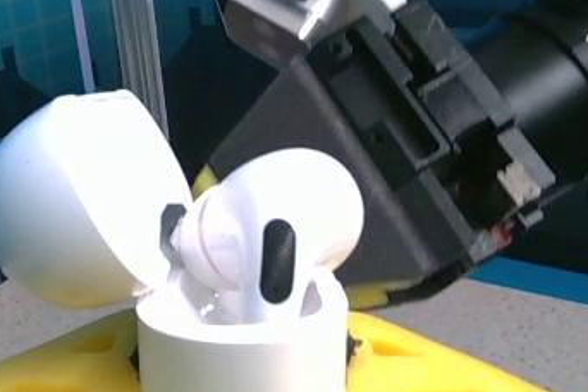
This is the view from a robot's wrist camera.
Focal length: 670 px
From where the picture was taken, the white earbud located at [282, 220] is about 0.07 metres away.
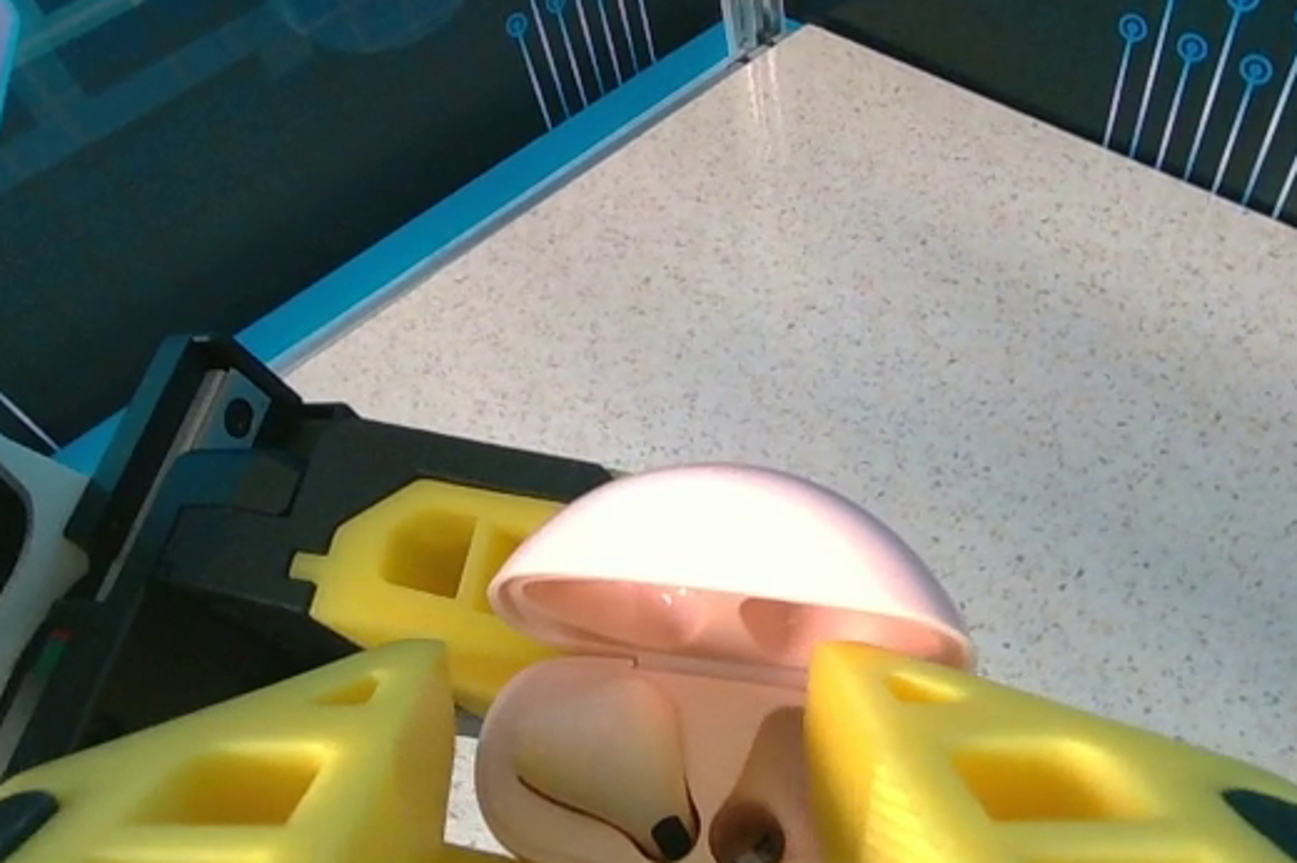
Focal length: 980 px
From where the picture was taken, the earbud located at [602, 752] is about 0.10 metres away.
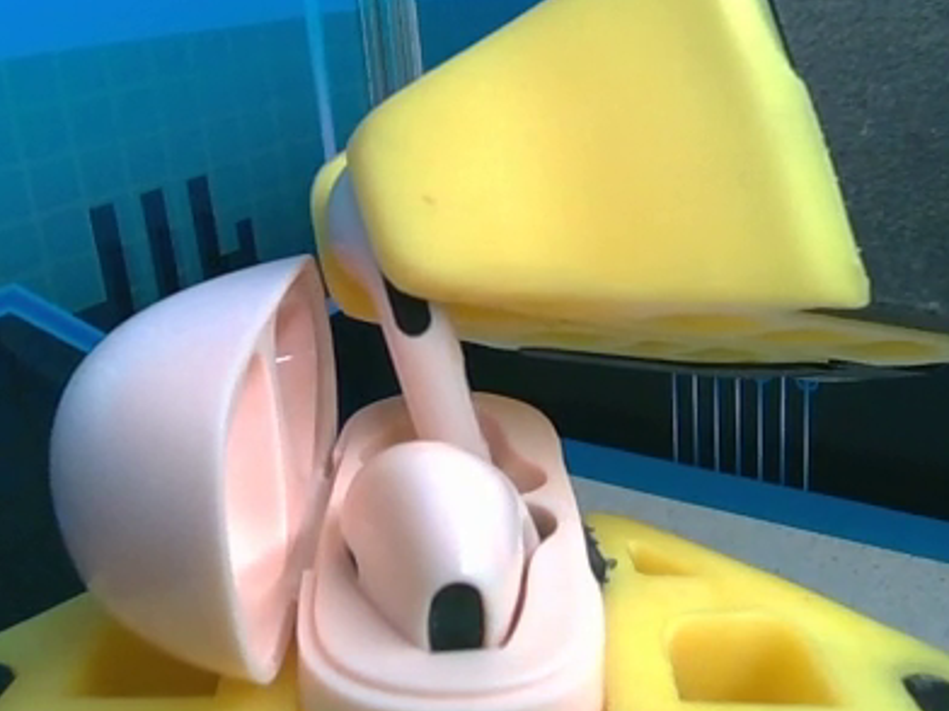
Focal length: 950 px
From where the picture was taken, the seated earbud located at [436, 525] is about 0.06 metres away.
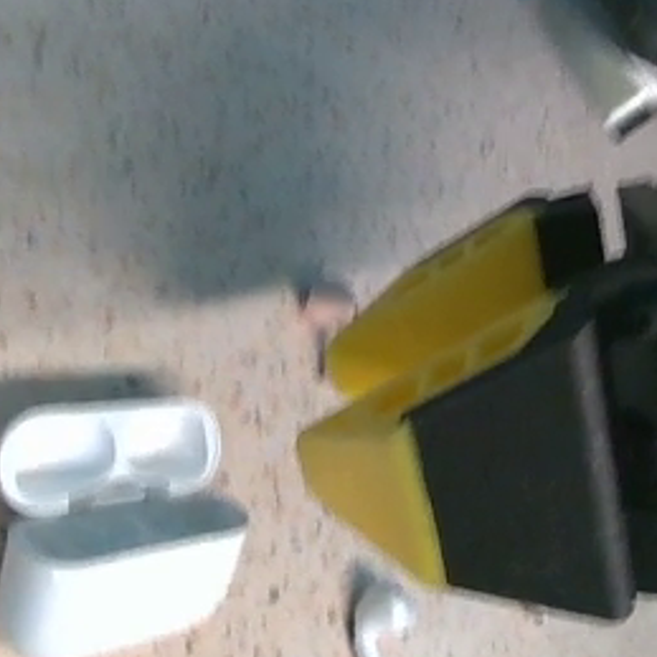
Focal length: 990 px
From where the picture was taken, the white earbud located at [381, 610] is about 0.30 metres away.
